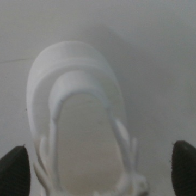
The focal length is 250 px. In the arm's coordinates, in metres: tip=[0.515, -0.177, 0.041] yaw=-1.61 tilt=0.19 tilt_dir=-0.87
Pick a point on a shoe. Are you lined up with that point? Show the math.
Shoe: at (78, 109)
Going straight down, the gripper lands at: (101, 149)
Gap right in the picture: about -0.010 m
Gap up in the picture: about 0.021 m
Picture right, in the arm's axes = (cos(yaw), sin(yaw)) = (cos(-1.61), sin(-1.61)) = (-0.039, -0.999)
Picture up, in the arm's axes = (-sin(yaw), cos(yaw)) = (0.999, -0.039)
Move = gap right * picture right + gap up * picture up = -0.010 * (-0.039, -0.999) + 0.021 * (0.999, -0.039) = (0.021, 0.009) m
New position = tip + move = (0.515, -0.177) + (0.021, 0.009) = (0.536, -0.168) m
Length of the move = sqrt(0.021^2 + 0.009^2) = 0.023 m
Lined up (within 0.02 m)? 0.023 >= 0.02, so no
